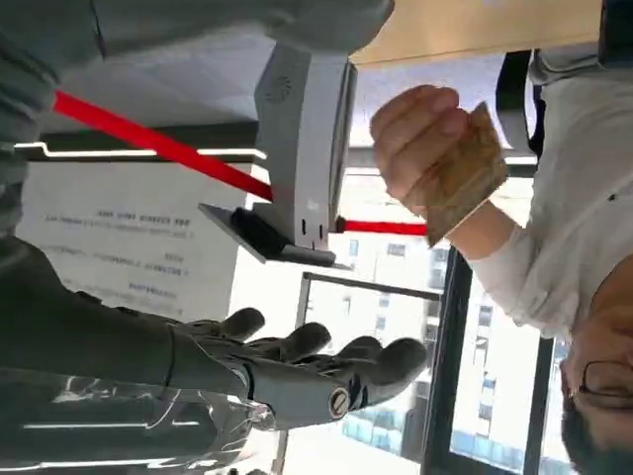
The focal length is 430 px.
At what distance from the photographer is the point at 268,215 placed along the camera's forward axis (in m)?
1.167

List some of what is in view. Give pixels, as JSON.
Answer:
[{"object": "brownish card", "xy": [463, 178]}]

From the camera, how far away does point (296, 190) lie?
44.81 inches

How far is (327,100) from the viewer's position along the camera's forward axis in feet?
4.208

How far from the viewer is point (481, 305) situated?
8.549ft

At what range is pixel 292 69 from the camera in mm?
1226
